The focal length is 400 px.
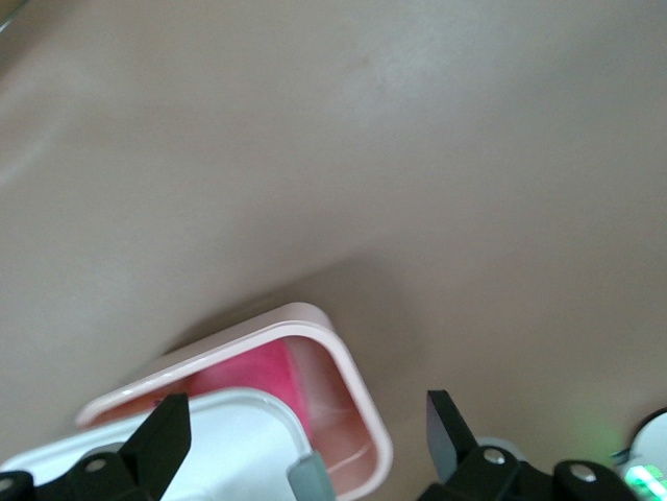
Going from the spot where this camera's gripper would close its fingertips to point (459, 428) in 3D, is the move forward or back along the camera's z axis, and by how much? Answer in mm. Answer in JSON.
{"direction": "back", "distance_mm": 44}

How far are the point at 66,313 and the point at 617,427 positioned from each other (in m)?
0.840

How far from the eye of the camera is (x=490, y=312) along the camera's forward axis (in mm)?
574

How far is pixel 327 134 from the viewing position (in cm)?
51.0

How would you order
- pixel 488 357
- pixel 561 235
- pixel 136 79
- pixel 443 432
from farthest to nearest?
pixel 488 357, pixel 561 235, pixel 136 79, pixel 443 432

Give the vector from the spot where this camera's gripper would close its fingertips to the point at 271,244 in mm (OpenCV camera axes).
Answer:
(-76, -70, 378)

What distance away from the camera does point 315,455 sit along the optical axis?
0.958ft

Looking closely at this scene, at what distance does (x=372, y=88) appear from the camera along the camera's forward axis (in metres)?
0.498

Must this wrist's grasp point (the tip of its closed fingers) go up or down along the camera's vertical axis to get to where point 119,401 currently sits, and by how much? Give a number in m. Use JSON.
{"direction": "down", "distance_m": 0.103}

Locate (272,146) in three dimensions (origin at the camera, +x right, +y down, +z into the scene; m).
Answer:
(-0.081, -0.134, 0.512)

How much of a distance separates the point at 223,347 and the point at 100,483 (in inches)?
13.17

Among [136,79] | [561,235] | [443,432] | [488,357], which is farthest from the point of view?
[488,357]

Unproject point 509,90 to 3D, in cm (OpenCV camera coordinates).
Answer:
(21.7, -20.3, 50.2)

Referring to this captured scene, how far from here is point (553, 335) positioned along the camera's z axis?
1.918 feet

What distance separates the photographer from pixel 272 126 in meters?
0.507

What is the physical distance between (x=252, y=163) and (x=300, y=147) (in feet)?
0.212

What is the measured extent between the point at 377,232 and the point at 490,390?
301 mm

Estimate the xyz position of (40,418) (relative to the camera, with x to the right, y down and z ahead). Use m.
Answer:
(-0.437, 0.245, 0.590)

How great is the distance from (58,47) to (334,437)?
611 mm

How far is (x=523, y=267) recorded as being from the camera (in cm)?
55.9

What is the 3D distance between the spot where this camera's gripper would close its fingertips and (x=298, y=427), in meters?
0.162

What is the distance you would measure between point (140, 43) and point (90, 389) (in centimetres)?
47.9

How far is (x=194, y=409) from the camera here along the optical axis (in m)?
0.306

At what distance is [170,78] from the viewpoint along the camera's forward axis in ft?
1.609

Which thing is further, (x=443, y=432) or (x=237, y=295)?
(x=237, y=295)

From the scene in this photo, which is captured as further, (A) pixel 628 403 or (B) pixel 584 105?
(A) pixel 628 403

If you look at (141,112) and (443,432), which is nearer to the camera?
(443,432)
